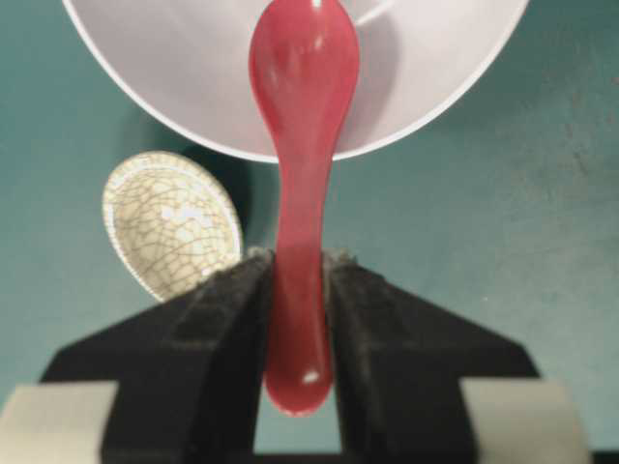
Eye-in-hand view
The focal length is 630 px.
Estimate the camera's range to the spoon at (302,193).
Approx. 0.168 meters
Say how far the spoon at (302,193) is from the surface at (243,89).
Approx. 0.080 meters
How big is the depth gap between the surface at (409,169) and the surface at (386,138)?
Approx. 0.075 meters
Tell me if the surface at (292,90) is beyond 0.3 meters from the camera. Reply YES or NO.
NO
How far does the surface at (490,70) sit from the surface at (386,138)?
Approx. 0.078 meters
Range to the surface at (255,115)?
Approx. 0.226 meters
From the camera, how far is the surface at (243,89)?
Approx. 0.231 meters
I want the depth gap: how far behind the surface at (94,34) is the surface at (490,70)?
Approx. 0.053 meters
